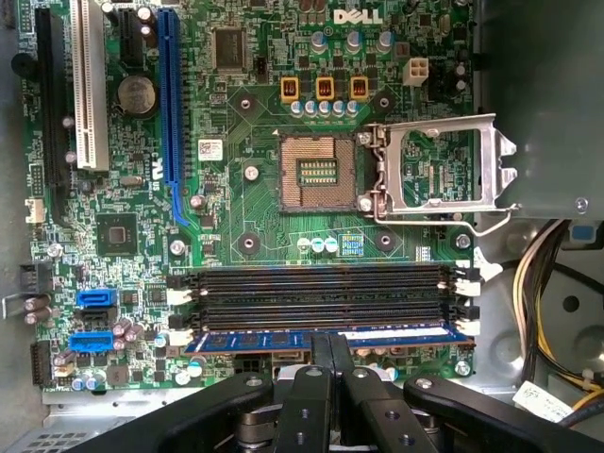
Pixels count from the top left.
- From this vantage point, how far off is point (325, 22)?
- 19.9cm
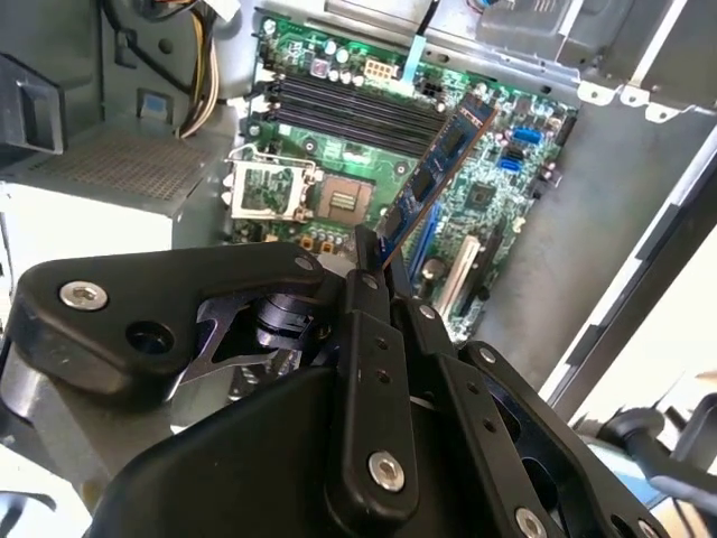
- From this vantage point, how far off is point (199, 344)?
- 9.2cm
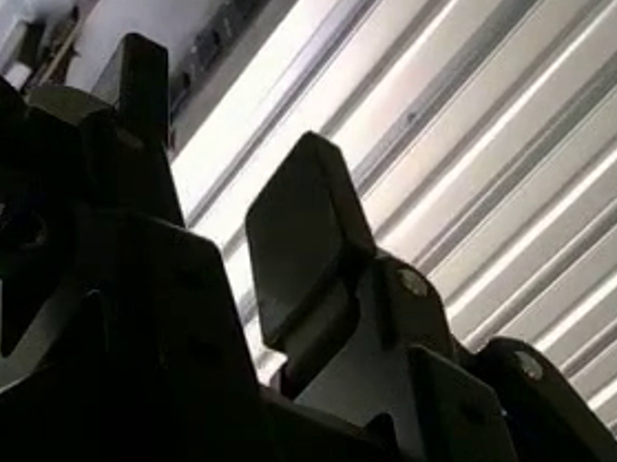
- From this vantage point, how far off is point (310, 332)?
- 12.7cm
